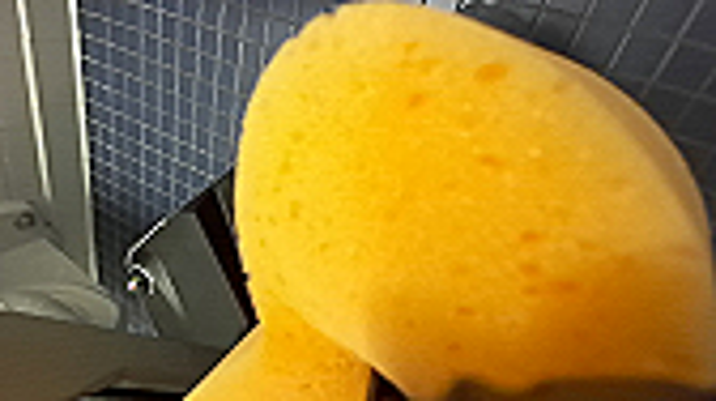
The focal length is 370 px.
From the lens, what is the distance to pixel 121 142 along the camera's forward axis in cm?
94.5

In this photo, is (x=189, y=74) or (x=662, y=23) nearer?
(x=662, y=23)

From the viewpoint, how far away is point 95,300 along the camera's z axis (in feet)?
2.81

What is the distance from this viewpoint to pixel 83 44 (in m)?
0.88

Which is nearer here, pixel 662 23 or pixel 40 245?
pixel 662 23

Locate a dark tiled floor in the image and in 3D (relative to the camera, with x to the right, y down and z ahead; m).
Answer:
[159, 108], at (-0.429, -0.217, 0.846)

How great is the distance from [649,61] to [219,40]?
0.69 m

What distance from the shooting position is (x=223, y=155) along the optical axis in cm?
81.7

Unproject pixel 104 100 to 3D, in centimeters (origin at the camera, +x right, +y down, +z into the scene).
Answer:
(-60.2, -25.6, 91.5)

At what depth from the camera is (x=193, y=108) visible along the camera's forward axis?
80.4cm

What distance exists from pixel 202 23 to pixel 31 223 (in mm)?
702

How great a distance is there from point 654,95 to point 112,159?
113.5 centimetres

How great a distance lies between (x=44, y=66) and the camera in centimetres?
86.0

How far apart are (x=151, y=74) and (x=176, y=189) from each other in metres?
0.27

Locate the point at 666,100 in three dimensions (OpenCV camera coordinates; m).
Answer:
(0.405, -0.131, 0.468)

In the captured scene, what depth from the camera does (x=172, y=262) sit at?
1.861ft

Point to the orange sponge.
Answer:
(458, 202)

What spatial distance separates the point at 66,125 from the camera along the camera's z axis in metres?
0.95

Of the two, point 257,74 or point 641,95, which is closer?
point 641,95
